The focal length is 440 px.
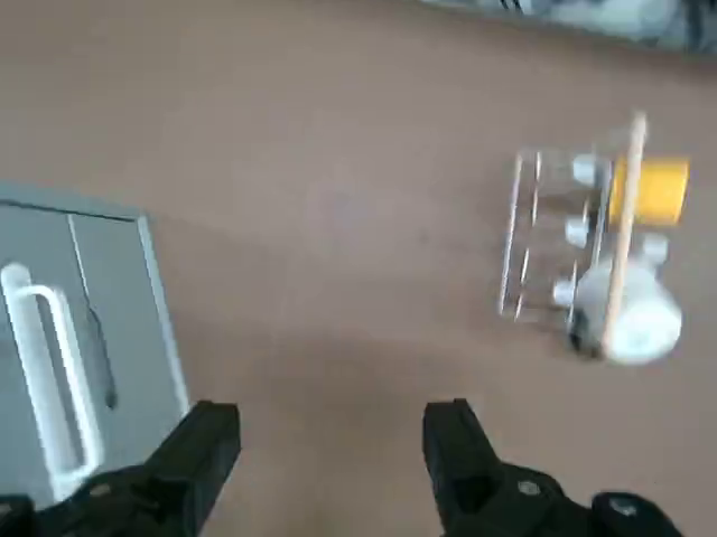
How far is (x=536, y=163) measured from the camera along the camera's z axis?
615 millimetres

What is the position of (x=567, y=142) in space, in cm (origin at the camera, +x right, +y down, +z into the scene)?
(29.4, -18.7, 61.5)

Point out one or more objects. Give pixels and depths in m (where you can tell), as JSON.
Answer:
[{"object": "white handle", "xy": [46, 369], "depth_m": 0.353}, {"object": "white wire rack", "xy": [582, 257]}]

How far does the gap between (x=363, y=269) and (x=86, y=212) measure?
34.1cm

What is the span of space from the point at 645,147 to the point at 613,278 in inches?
11.33

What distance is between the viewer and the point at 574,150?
0.616m

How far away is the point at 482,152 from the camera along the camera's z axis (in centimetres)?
61.3

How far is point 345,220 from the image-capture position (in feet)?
2.007

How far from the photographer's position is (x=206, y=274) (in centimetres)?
60.9

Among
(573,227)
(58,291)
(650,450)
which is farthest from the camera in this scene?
(650,450)

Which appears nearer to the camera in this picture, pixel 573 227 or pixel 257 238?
pixel 573 227

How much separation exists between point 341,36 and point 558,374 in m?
0.575

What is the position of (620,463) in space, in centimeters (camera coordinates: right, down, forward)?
(38.7, 28.6, 64.3)

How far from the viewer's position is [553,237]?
621mm

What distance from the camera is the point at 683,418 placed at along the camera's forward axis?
2.110 ft

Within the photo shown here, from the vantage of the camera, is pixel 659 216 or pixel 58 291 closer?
pixel 58 291

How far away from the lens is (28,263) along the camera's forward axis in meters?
0.373

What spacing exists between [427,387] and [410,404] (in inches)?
1.36
